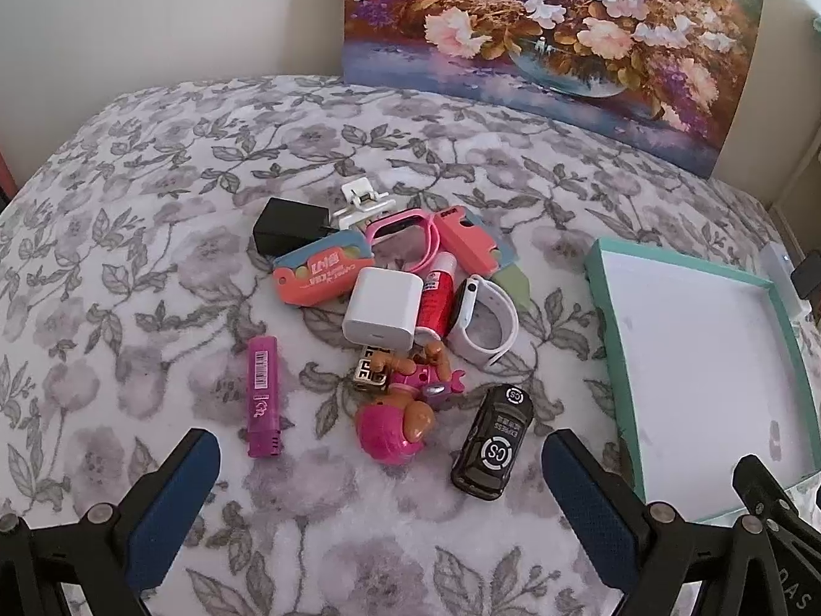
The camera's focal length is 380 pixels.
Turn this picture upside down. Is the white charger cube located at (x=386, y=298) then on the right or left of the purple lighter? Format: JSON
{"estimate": "left"}
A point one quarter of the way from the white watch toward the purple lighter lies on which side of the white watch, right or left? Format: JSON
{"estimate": "left"}
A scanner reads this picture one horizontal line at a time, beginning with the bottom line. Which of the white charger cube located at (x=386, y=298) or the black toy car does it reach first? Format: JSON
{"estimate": "the black toy car"}
